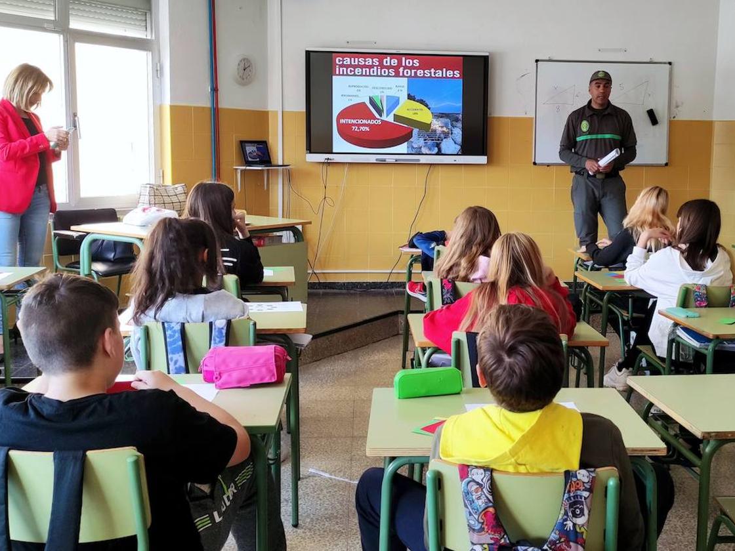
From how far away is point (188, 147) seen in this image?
6.85 m

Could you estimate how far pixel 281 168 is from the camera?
23.8ft

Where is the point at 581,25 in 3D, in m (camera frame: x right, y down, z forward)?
(1.90, -2.22, 7.25)

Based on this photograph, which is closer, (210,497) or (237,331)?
(210,497)

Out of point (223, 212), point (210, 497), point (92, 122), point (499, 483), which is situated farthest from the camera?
point (92, 122)

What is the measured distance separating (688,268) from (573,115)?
10.2 feet

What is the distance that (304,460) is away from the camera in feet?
11.9

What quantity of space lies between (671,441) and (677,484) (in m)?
0.96

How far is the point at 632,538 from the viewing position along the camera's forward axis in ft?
5.61

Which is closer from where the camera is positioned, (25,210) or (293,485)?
(293,485)

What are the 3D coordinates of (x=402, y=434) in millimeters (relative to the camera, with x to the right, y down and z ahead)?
(85, 388, 1984)

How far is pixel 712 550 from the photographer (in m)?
2.18

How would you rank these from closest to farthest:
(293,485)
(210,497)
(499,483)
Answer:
(499,483)
(210,497)
(293,485)

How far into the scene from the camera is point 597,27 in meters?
7.27

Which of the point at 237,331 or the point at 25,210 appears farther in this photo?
the point at 25,210

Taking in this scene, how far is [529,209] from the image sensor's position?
749 centimetres

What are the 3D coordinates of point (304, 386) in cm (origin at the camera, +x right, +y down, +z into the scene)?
(-38, 66, 482)

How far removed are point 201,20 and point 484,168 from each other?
2774 millimetres

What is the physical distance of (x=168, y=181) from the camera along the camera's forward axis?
22.6 ft

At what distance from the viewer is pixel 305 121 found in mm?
7238

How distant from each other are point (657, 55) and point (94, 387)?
6.86 meters

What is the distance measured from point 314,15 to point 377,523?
19.2ft

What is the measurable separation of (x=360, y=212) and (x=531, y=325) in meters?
5.73
